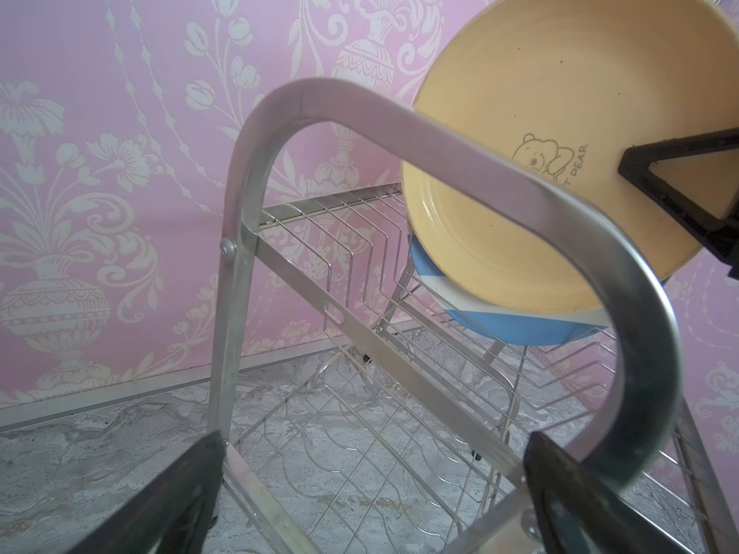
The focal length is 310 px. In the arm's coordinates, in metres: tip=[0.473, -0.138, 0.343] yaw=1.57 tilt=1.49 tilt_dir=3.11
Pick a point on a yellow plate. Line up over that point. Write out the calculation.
Yellow plate: pixel (563, 81)
Where the gripper would land: below the picture
Error right in the picture ≈ 0.088 m
Error up in the picture ≈ 0.172 m
Picture right, in the arm's axes = (cos(yaw), sin(yaw)) = (cos(1.57), sin(1.57)) = (0.001, 1.000)
Picture up, in the arm's axes = (-sin(yaw), cos(yaw)) = (-1.000, 0.001)
Move = error right × picture right + error up × picture up = 0.088 × (0.001, 1.000) + 0.172 × (-1.000, 0.001) = (-0.172, 0.088) m
Goal = tip + move = (0.473, -0.138) + (-0.172, 0.088) = (0.301, -0.050) m
Distance to move = √((-0.172)² + 0.088²) = 0.193 m
Lined up already (within 0.02 m)? 0.193 ≥ 0.02, so no
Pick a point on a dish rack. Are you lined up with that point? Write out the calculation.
Dish rack: pixel (381, 458)
Where the gripper would land: below the picture
Error right in the picture ≈ 0.135 m
Error up in the picture ≈ 0.192 m
Picture right, in the arm's axes = (cos(yaw), sin(yaw)) = (cos(1.57), sin(1.57)) = (0.001, 1.000)
Picture up, in the arm's axes = (-sin(yaw), cos(yaw)) = (-1.000, 0.001)
Move = error right × picture right + error up × picture up = 0.135 × (0.001, 1.000) + 0.192 × (-1.000, 0.001) = (-0.192, 0.135) m
Goal = tip + move = (0.473, -0.138) + (-0.192, 0.135) = (0.281, -0.003) m
Distance to move = √((-0.192)² + 0.135²) = 0.235 m
Lined up (within 0.02 m)? 0.235 ≥ 0.02, so no
